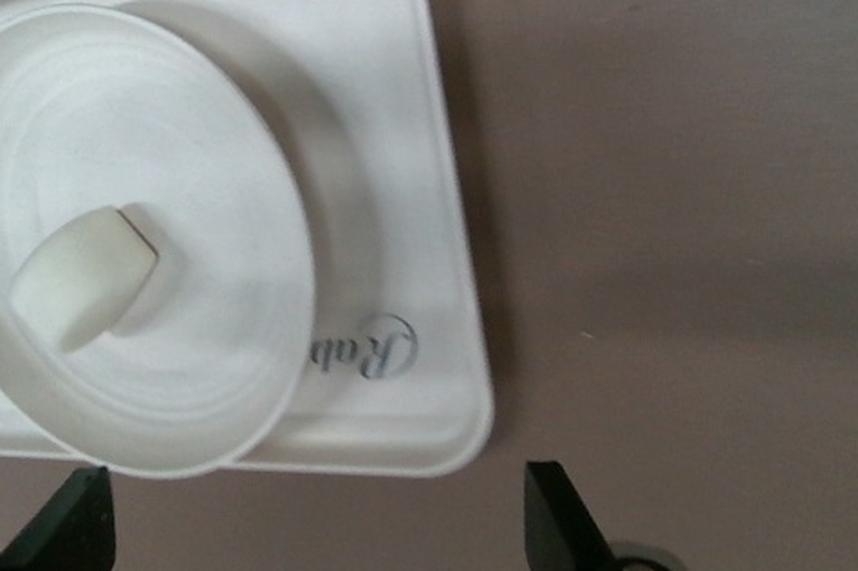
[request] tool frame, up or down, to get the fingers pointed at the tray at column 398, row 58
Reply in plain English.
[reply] For pointing at the tray at column 398, row 58, the required vertical shift in the gripper frame is up.
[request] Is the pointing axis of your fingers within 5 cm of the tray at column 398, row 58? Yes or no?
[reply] No.
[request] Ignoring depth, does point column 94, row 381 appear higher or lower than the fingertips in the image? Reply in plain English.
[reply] In the image, point column 94, row 381 appears higher than the fingertips.
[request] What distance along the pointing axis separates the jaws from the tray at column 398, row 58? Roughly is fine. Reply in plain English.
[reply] Approximately 10 cm.
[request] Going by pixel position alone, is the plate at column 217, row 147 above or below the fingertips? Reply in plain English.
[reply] In the image, the plate at column 217, row 147 is above the fingertips.
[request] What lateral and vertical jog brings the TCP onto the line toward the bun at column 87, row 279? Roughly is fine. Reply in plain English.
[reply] Slide 11 cm to the left and 2 cm up.
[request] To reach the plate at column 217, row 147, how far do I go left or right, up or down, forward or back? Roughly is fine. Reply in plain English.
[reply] About 5 cm to the left, 8 cm up and 13 cm forward.
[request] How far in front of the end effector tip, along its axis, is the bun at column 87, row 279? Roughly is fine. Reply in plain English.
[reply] The bun at column 87, row 279: 15 cm.
